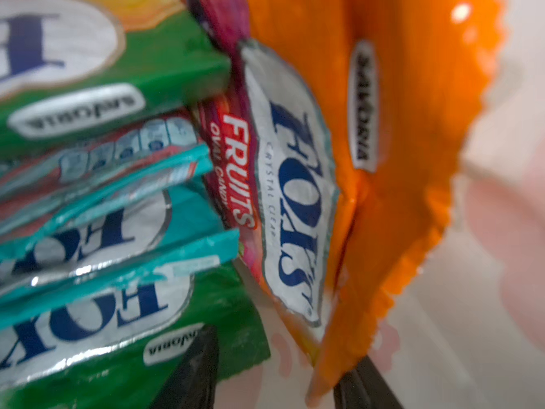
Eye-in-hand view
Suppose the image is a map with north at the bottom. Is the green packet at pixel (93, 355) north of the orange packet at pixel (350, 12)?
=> Yes
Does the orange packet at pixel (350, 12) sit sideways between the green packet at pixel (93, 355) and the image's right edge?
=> Yes
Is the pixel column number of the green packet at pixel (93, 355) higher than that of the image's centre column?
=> No
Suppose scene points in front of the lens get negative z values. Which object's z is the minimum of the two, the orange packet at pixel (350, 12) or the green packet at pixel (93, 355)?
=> The green packet
